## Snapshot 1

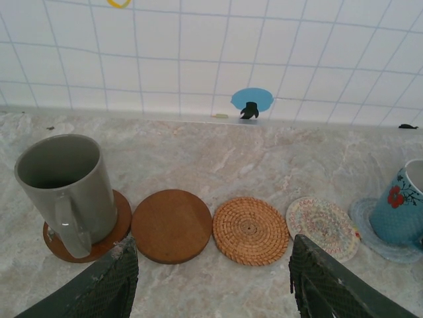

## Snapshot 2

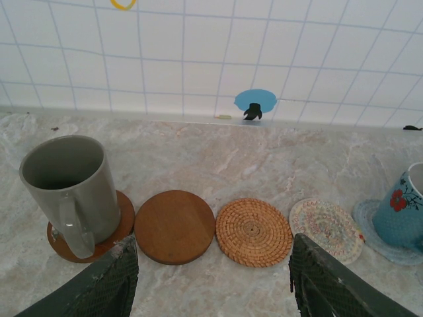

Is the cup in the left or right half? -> right
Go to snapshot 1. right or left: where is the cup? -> left
